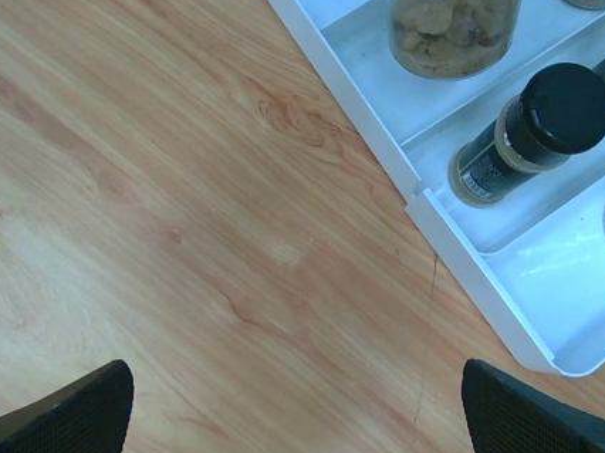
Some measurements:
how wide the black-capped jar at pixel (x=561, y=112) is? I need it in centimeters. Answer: 3.6
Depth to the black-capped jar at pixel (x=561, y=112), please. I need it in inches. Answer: 9.3
